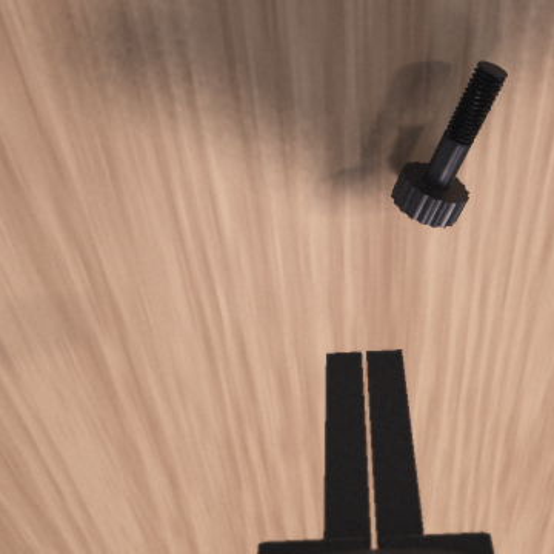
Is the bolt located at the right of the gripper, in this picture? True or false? True.
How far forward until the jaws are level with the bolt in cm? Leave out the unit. 3.9
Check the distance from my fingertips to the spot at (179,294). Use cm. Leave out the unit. 7.8
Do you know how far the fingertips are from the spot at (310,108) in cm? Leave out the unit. 7.0
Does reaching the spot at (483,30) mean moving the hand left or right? right
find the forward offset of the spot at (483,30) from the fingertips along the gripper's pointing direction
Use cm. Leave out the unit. 5.1
